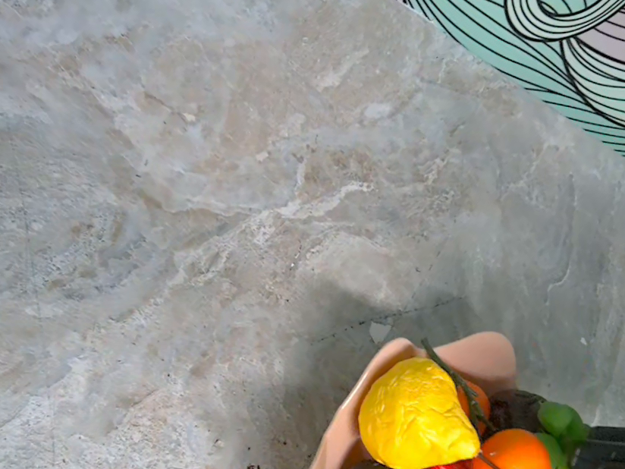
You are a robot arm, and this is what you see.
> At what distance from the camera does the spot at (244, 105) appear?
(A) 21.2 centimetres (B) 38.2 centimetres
B
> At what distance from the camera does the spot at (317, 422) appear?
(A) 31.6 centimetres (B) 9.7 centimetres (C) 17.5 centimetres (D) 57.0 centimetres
A
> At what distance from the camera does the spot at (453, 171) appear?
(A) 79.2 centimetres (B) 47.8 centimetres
B
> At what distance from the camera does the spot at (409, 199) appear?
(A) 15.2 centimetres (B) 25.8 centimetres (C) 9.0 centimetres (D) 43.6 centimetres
D
